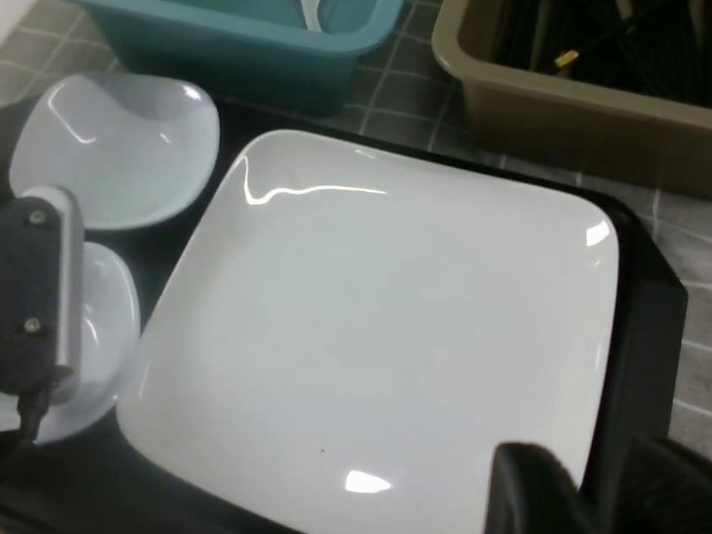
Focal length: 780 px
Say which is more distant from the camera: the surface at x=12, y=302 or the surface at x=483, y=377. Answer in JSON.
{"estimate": "surface at x=483, y=377"}

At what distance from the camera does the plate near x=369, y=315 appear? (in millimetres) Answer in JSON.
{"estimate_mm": 445}

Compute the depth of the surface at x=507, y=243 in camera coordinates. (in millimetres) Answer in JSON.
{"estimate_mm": 469}

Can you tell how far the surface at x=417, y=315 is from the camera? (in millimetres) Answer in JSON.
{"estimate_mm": 445}

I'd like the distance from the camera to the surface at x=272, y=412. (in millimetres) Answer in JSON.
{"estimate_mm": 413}

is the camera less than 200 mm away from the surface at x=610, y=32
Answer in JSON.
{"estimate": false}

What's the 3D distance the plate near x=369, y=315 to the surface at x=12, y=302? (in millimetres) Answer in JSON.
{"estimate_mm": 211}

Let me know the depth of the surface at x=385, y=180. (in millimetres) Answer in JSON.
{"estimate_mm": 488}

